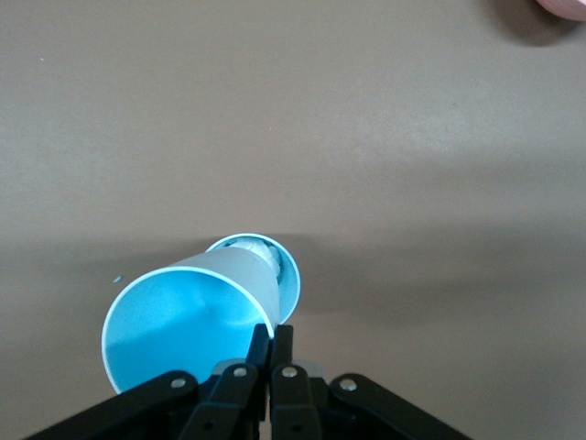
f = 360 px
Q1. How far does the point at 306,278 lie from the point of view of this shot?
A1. Around 340 millimeters

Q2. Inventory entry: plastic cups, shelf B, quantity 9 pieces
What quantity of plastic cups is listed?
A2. 9 pieces

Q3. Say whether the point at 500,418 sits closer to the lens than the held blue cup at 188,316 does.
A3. No

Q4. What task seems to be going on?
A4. Picking up or pouring between cups

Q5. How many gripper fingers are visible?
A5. There are two gripper fingers.

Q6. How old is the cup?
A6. Can't tell from the photo

